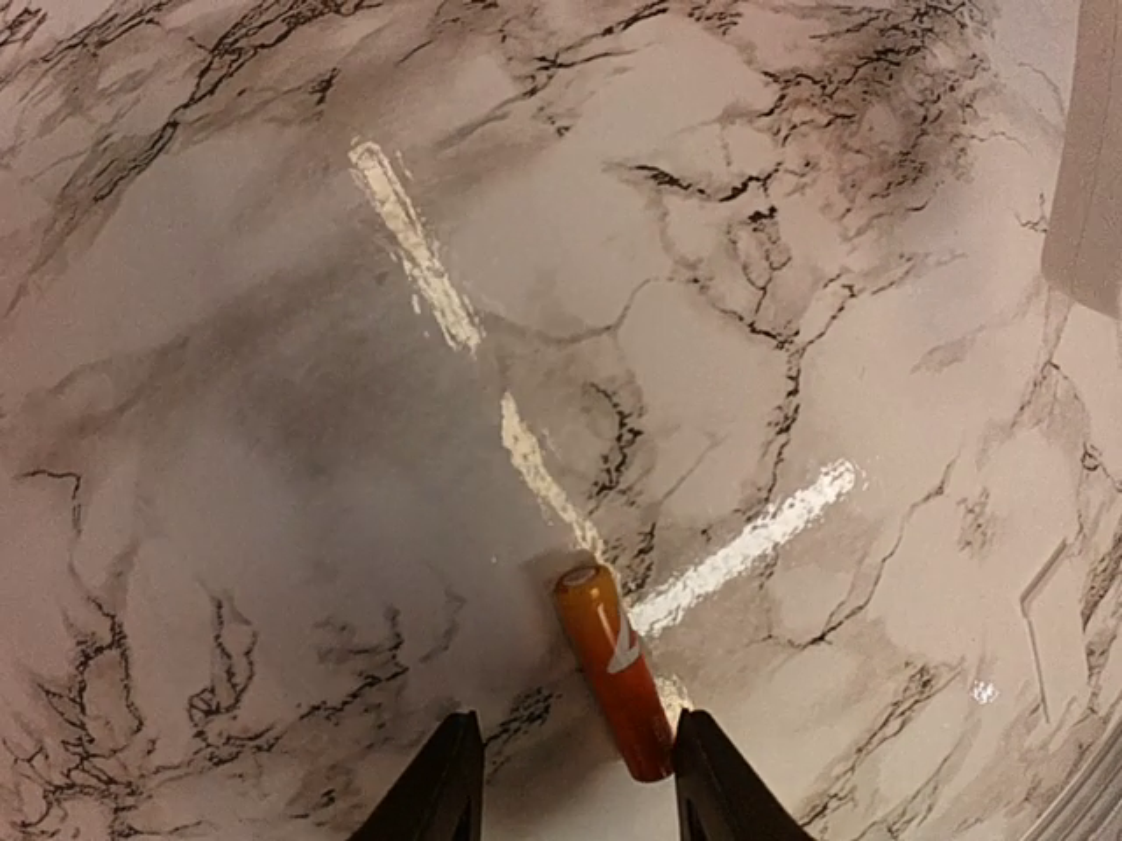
(1) Tell me how far into the scene the orange-copper battery sits, measured from the camera. Use a full sentence.
Solution: The estimated depth of the orange-copper battery from the camera is 95 millimeters.
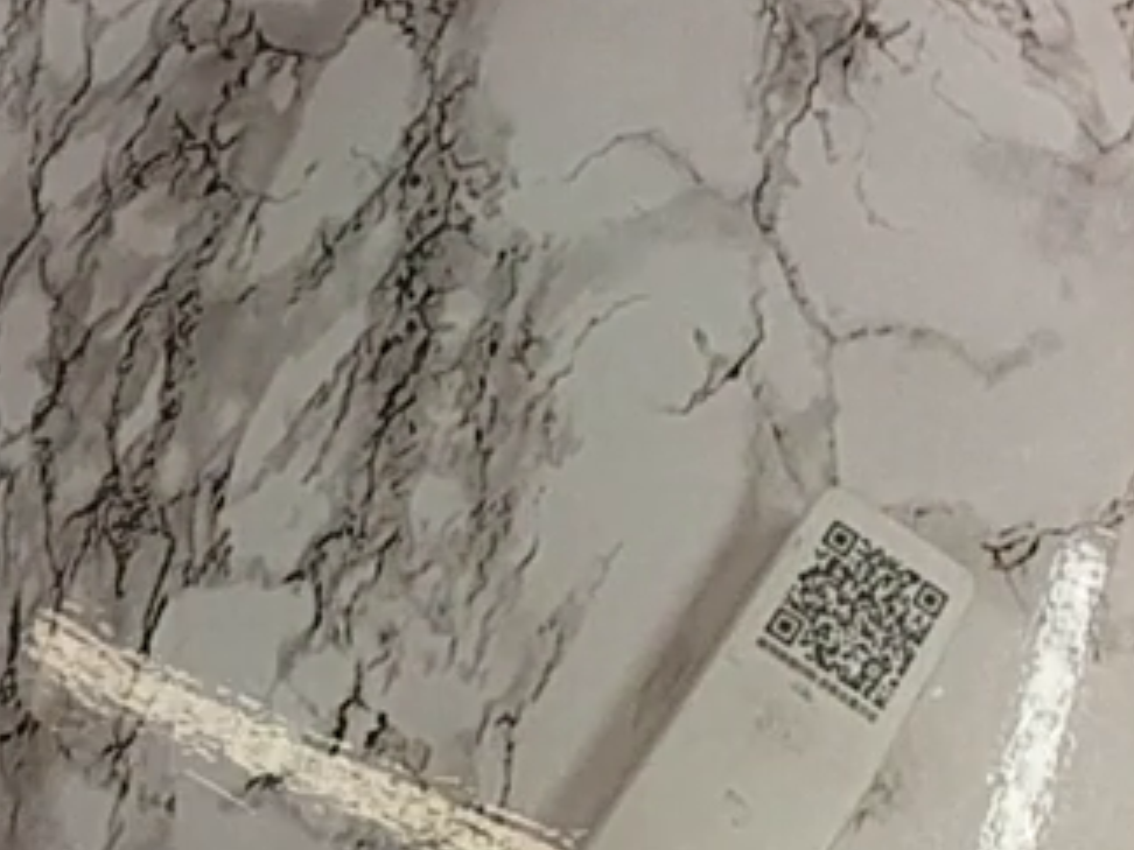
(2) Tell me how far into the scene the QR code label sits, measured from the camera. Use a full sentence.
Solution: The estimated depth of the QR code label from the camera is 204 millimeters.
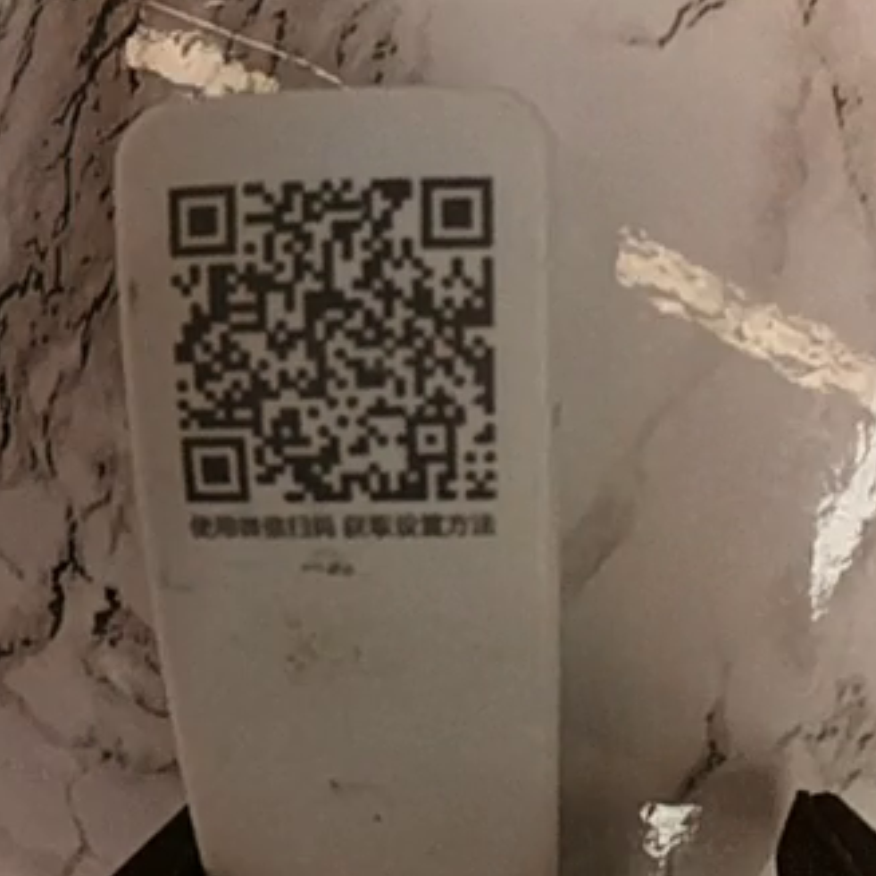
(3) Tell me how far into the scene the white remote control sits, measured from the camera. Use a full sentence.
Solution: The estimated depth of the white remote control from the camera is 63 millimeters.
